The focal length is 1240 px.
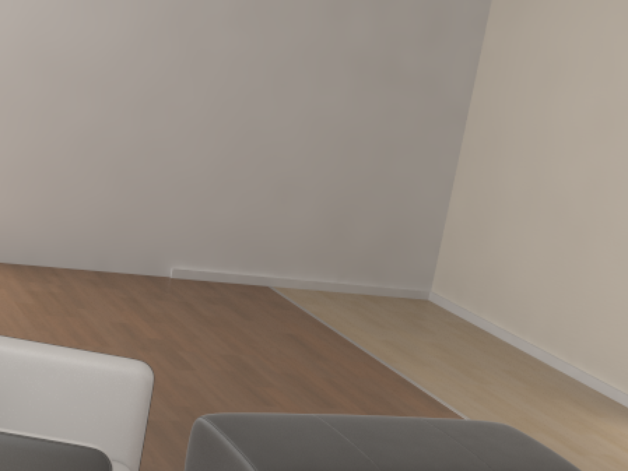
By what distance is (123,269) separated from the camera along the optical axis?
7.59 meters

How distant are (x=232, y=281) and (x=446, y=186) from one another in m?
1.64

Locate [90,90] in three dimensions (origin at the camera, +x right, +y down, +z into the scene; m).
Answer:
(-1.29, -0.84, 7.26)

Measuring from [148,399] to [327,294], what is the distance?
467 centimetres

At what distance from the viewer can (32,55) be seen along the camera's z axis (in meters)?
7.08

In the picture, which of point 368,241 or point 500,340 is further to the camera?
point 368,241

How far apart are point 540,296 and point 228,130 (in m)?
2.16

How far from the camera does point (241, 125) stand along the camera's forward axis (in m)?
7.70

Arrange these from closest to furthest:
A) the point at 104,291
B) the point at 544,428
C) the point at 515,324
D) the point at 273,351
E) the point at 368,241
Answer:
the point at 544,428 → the point at 273,351 → the point at 104,291 → the point at 515,324 → the point at 368,241

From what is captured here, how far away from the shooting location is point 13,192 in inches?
284

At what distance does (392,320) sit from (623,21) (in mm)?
2258

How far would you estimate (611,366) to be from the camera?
681 cm

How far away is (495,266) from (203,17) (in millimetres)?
2397

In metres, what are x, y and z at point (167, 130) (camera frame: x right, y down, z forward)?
(-0.88, -0.63, 7.51)

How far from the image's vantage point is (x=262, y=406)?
547 cm

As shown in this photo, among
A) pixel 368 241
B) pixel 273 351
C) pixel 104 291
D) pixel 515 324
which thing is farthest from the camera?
pixel 368 241

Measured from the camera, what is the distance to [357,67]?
26.0ft

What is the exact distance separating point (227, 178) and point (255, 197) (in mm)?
232

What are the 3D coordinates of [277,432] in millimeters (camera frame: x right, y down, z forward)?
(-119, 647, 4060)

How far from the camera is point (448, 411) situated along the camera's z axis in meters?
5.92

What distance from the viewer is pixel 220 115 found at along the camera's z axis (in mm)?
7628

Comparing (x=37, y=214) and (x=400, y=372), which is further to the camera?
(x=37, y=214)

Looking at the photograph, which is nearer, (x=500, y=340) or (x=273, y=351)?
(x=273, y=351)
